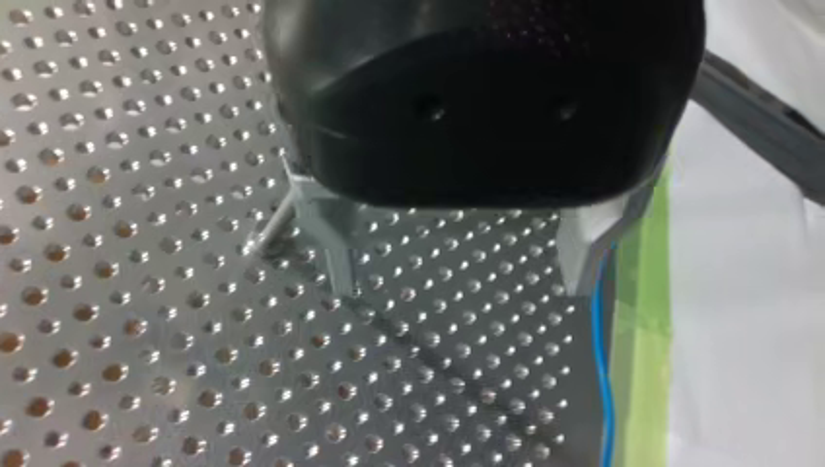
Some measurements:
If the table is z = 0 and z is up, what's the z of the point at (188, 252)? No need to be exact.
0 cm
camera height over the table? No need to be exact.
28 cm
